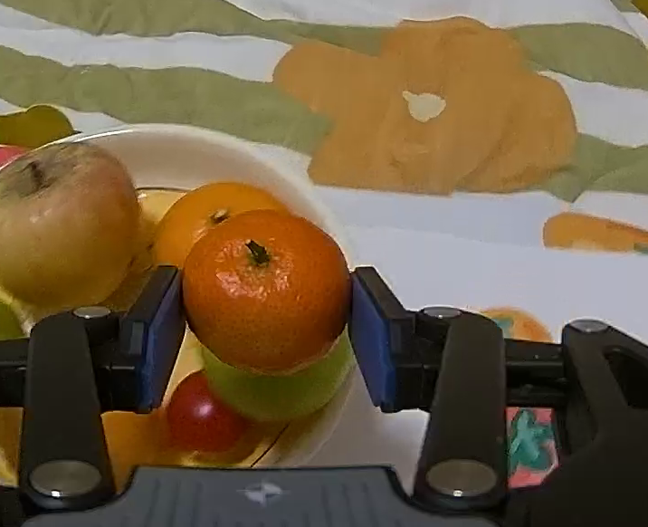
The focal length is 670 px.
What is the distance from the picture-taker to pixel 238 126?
23.46 inches

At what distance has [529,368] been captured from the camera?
0.315 feet

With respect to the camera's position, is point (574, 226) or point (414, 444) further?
point (574, 226)

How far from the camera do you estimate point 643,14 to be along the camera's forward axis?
672 millimetres

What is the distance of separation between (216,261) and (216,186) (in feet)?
0.453

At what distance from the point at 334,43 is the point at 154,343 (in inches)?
23.74

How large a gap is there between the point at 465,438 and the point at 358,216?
263 millimetres

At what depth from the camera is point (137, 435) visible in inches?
8.72

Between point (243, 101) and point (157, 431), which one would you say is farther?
point (243, 101)

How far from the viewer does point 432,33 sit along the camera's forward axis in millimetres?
650

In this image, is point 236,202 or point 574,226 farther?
point 574,226

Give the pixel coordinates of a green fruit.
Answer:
(277, 380)

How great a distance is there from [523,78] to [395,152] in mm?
151

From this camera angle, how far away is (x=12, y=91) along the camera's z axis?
670 mm

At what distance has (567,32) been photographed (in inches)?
24.34

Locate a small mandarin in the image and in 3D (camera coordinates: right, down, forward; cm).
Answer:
[265,290], at (-1.1, 0.5, 12.9)

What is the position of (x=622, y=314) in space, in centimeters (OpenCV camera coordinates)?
(13.5, 2.8, 28.7)

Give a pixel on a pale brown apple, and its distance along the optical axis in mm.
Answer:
(57, 231), 244 mm

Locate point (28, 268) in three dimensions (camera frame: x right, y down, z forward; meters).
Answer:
(-0.114, 0.005, 0.246)

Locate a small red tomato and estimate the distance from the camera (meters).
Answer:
(201, 412), 0.237 meters

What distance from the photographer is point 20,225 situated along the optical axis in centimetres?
24.3
